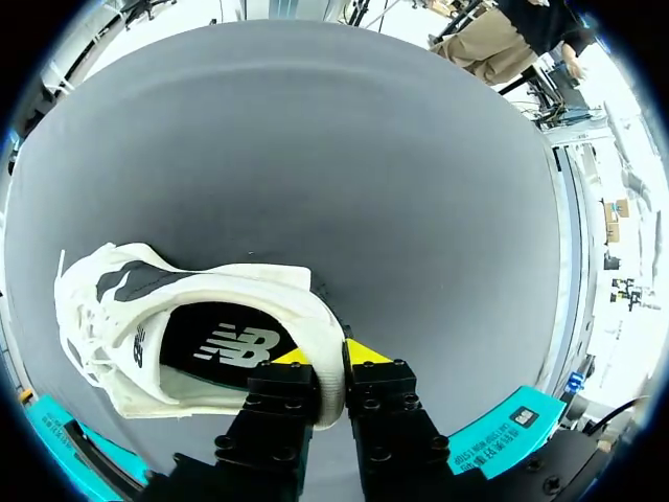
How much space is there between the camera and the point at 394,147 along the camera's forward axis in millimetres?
203

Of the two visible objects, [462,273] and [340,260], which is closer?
[340,260]

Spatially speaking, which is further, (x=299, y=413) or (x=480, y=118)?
(x=480, y=118)

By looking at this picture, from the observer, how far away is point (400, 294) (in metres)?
0.20

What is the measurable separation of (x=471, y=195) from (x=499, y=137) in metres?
0.17

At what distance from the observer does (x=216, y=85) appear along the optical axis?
0.519ft

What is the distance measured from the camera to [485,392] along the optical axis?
0.824 feet

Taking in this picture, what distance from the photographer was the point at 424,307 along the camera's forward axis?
212 millimetres

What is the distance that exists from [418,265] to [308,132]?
16.7cm

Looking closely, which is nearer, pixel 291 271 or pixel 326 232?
pixel 291 271

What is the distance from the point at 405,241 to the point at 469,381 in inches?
9.32

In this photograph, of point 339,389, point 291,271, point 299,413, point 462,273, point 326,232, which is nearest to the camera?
point 299,413

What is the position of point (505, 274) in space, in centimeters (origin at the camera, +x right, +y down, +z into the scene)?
(25.1, 2.7, 24.9)

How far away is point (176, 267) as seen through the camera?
0.16 metres

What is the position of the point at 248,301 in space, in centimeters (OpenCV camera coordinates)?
(-4.0, 2.1, 9.7)

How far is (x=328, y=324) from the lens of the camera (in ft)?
0.34

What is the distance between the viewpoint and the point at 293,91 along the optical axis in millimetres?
178

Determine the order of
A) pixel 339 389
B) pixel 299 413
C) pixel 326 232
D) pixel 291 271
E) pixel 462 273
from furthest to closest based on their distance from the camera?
pixel 462 273 > pixel 326 232 > pixel 291 271 > pixel 339 389 > pixel 299 413

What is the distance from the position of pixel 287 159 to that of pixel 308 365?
0.538ft

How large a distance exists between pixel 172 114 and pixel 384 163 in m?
0.23

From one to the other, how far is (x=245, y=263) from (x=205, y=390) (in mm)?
106

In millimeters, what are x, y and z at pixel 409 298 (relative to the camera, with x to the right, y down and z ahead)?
(76, 42, 208)

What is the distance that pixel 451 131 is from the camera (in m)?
0.22
